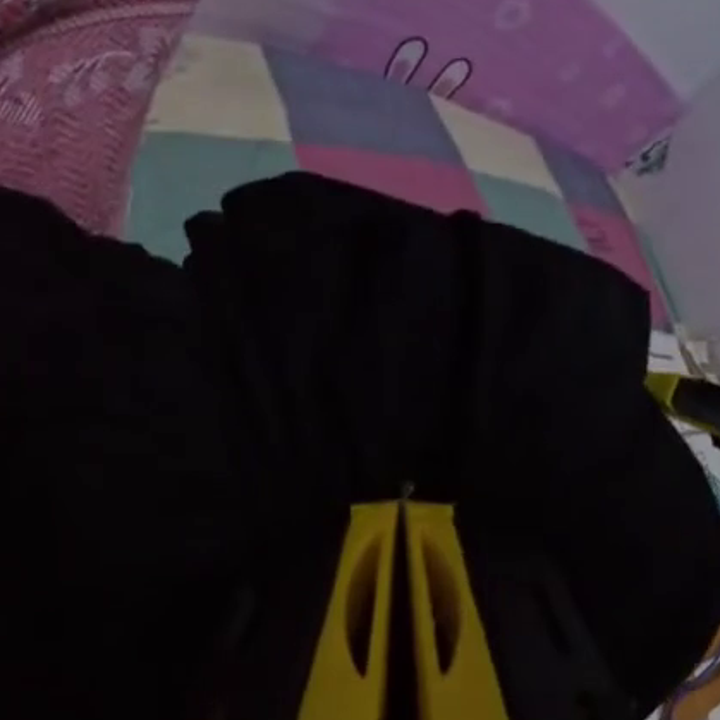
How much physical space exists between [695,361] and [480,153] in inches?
35.74

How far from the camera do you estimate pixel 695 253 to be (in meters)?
1.44

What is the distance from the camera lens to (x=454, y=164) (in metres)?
1.07

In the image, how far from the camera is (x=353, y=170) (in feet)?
2.94

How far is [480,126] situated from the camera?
4.052 ft

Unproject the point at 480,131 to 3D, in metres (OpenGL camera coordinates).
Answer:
(0.299, 0.617, -1.215)

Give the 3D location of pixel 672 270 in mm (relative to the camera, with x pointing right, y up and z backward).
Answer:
(1063, 379, -1495)

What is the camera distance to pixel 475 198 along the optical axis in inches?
41.11

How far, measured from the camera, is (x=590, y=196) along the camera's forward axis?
1395 millimetres

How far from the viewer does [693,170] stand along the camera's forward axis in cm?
142.5

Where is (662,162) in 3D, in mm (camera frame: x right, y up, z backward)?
(1036, 782, -1502)

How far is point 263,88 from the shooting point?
862mm

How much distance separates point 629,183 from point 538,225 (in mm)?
791

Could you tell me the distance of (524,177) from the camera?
1210 millimetres
